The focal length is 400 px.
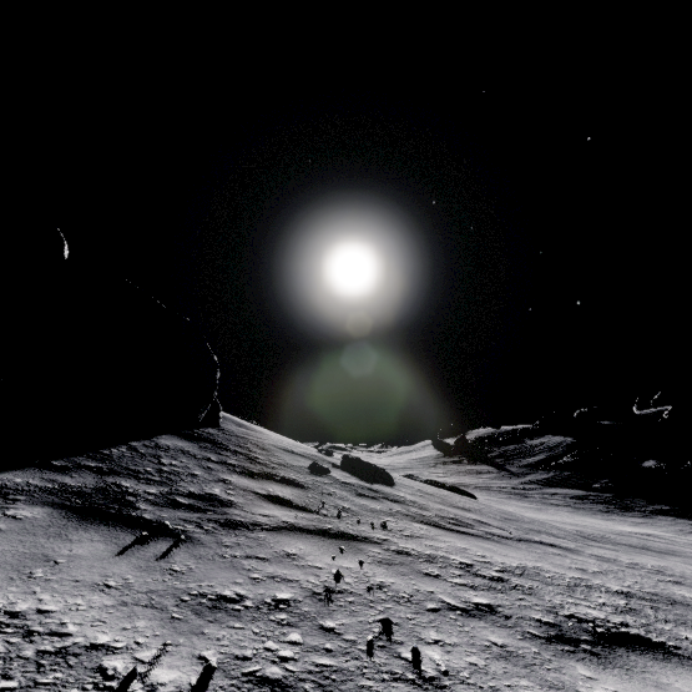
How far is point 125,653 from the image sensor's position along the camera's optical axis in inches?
58.7

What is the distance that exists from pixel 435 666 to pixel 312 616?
621 millimetres

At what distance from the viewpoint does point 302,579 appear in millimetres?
2463

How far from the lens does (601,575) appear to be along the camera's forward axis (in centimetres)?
423

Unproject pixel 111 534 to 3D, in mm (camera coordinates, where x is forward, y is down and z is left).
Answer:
(2715, 1266, 1549)

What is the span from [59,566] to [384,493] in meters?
5.54

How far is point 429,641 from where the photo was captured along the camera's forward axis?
1.93 metres

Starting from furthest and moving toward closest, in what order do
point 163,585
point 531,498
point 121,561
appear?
1. point 531,498
2. point 121,561
3. point 163,585

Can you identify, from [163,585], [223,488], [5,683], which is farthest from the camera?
[223,488]

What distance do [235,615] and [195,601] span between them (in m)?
0.22

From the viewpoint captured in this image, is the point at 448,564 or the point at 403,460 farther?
the point at 403,460

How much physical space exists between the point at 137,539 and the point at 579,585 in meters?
3.67

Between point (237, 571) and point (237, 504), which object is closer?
point (237, 571)

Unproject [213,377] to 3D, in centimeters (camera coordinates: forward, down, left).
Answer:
(784, 66, 255)

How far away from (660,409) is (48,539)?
62554 mm

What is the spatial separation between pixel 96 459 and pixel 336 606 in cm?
354

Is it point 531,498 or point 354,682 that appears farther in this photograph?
point 531,498

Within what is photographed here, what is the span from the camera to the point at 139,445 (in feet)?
18.1

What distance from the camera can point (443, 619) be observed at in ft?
7.25

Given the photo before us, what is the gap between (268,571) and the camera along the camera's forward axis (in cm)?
250

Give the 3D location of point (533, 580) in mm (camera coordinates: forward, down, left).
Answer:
(3399, 2039, -1614)

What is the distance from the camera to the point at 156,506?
11.8 ft

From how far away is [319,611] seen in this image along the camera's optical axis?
2.07 meters
